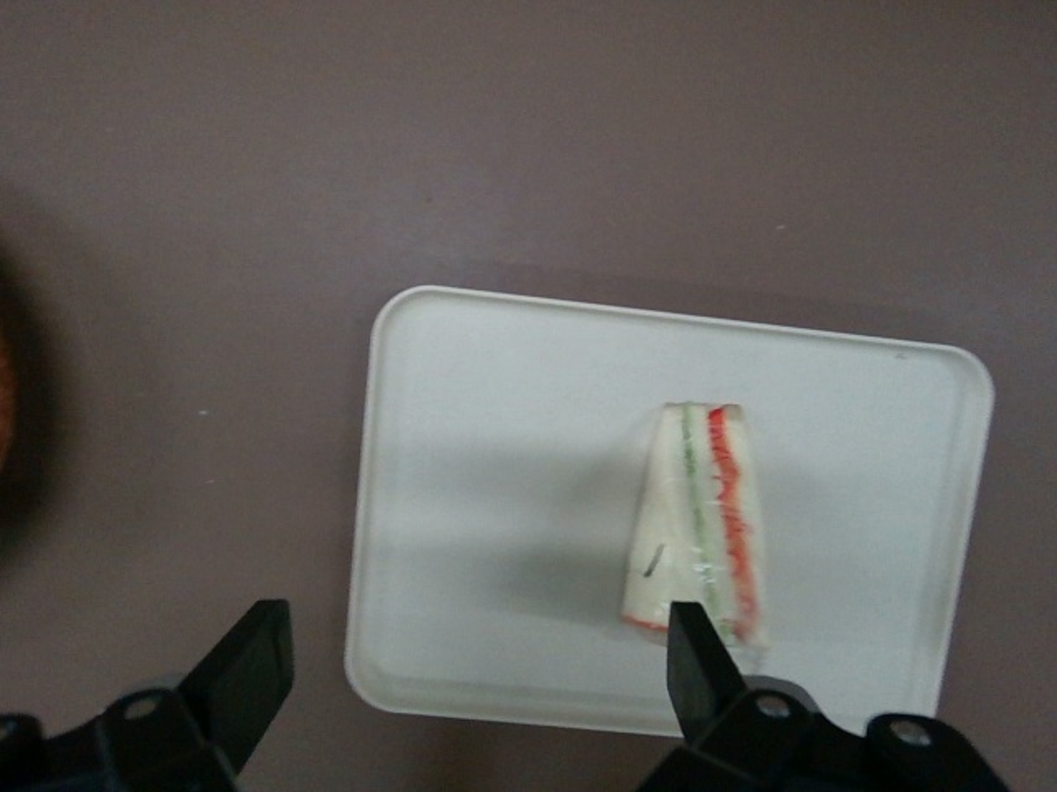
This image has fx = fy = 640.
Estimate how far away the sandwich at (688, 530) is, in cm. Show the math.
Real span ≈ 7.7 cm
Edges: (635, 530), (762, 530)
Span in the image = 762 − 635 = 127 px
Distance from the camera = focal length × real span / span in the image = 640 × 7.7 / 127 = 38.8 cm
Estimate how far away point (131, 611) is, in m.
0.399
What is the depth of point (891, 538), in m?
0.406
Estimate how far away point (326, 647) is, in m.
0.405
